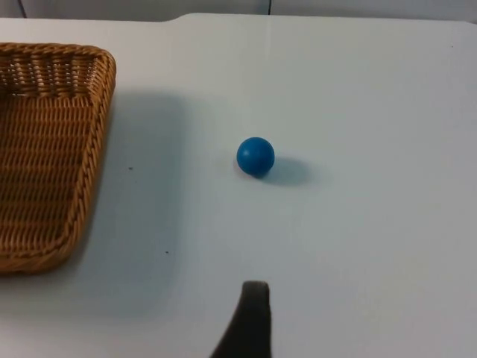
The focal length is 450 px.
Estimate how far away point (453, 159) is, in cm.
55.7
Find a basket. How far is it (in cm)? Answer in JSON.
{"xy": [100, 112], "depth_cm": 48.6}
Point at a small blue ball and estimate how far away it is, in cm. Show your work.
Pixel: (255, 156)
Edge pixels: (248, 175), (263, 138)
Size in pixels = √((263 − 248)² + (175 − 138)²) = 40 px
Real size ≈ 4.4 cm
Distance from the camera = focal length × real size ÷ size in pixels = 450 × 4.4 ÷ 40 = 49.5 cm
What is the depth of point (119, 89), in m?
0.608
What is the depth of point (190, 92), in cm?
61.2
